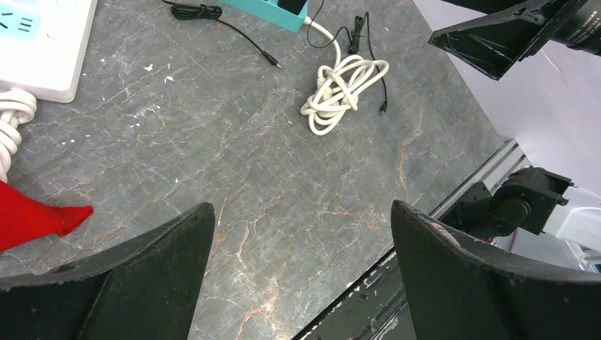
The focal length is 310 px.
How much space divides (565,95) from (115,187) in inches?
30.29

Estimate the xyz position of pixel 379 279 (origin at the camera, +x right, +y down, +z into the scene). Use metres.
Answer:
(0.099, 0.144, 0.407)

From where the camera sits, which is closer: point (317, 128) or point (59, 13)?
point (59, 13)

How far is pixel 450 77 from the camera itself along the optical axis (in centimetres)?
65.1

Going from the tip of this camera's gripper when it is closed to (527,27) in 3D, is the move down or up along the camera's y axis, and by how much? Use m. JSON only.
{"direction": "up", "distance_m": 0.146}

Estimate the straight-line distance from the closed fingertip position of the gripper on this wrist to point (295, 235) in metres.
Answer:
0.232

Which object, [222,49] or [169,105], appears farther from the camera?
[222,49]

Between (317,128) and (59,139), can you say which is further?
(317,128)

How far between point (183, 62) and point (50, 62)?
0.133m

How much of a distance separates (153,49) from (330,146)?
25.7 cm

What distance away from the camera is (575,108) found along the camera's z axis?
58.7cm

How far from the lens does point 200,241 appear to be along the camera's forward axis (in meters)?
0.130

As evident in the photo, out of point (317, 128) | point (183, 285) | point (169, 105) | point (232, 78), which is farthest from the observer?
point (317, 128)

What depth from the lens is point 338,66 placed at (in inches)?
18.17

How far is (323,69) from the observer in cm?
45.6

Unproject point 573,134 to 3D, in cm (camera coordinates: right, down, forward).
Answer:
(53.7, -7.2, 60.6)

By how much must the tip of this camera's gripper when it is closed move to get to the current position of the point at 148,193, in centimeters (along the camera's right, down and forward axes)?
(-16.0, 0.4, 16.5)

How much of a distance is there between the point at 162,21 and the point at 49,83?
161 mm

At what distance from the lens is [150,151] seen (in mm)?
328

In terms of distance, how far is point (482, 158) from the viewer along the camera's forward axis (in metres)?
0.608

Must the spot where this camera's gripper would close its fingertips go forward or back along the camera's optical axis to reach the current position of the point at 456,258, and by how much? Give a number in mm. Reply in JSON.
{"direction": "back", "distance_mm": 65}

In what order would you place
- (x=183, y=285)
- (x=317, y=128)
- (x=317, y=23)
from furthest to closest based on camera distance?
(x=317, y=23)
(x=317, y=128)
(x=183, y=285)

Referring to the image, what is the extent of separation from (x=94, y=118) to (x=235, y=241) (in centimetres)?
19.5

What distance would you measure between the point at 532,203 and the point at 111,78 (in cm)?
53.2

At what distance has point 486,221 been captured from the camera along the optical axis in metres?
0.449

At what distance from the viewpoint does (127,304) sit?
7.7cm

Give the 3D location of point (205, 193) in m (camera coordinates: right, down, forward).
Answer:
(-0.111, 0.025, 0.341)
